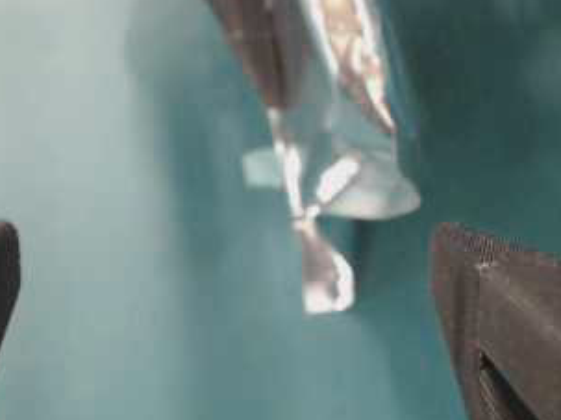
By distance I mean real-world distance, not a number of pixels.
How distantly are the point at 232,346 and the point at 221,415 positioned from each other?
0.02 meters

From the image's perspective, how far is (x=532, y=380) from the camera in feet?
0.36

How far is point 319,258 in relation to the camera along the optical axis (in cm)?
38.6

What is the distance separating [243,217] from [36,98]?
0.280ft

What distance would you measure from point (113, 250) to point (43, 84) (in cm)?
6.7

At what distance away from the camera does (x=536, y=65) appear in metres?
0.41

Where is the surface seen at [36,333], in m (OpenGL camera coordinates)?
(-0.079, -0.040, -0.386)

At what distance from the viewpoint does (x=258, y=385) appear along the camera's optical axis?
0.38 meters

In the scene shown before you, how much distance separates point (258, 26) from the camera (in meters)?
0.35

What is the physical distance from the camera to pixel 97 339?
15.13 inches

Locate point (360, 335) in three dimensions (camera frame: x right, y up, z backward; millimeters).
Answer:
(25, -40, -380)

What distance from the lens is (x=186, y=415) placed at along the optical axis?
37.5cm

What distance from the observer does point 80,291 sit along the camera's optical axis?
39.0 centimetres

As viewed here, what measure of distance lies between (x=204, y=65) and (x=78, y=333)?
10.2cm
